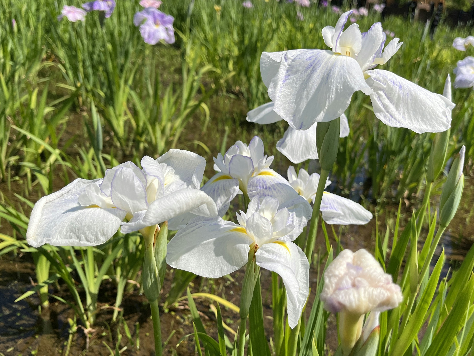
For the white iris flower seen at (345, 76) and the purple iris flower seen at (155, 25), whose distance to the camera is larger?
purple iris flower
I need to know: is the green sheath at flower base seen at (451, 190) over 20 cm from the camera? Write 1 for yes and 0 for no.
1
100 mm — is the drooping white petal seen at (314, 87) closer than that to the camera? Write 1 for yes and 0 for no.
0
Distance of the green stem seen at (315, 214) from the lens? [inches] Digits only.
15.3
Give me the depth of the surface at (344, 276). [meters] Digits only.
0.280
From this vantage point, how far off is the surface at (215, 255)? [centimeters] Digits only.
36.4
